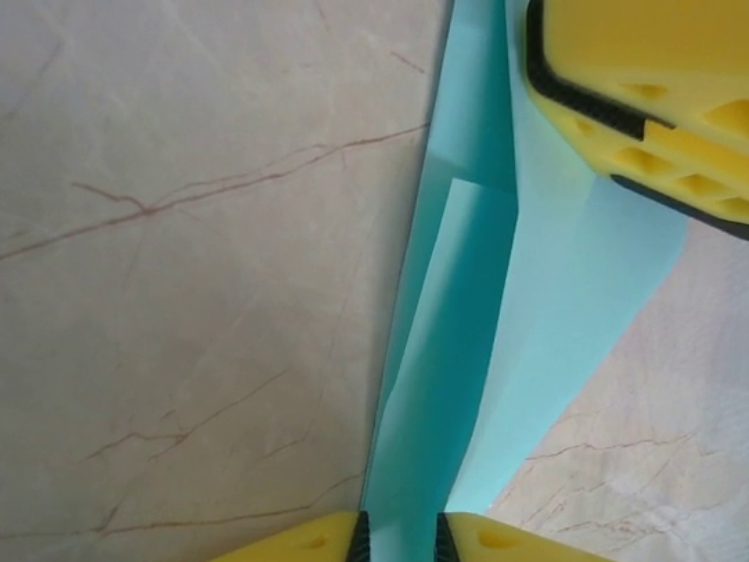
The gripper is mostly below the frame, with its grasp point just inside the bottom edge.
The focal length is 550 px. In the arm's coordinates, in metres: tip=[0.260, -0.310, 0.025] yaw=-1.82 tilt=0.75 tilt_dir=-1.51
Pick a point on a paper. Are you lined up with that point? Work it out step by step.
Paper: at (536, 259)
Spot straight below the gripper: (378, 523)
Offset right in the image ≈ 0.039 m
Offset up in the image ≈ 0.044 m
Image right, in the arm's axes = (cos(yaw), sin(yaw)) = (cos(-1.82), sin(-1.82)) = (-0.247, -0.969)
Image up, in the arm's axes = (-sin(yaw), cos(yaw)) = (0.969, -0.247)
Move = offset right * image right + offset up * image up = 0.039 * (-0.247, -0.969) + 0.044 * (0.969, -0.247) = (0.033, -0.049) m
New position = tip + move = (0.260, -0.310) + (0.033, -0.049) = (0.293, -0.359) m
Length of the move = sqrt(0.033^2 + (-0.049)^2) = 0.059 m
Lined up (within 0.02 m)? 0.059 >= 0.02, so no
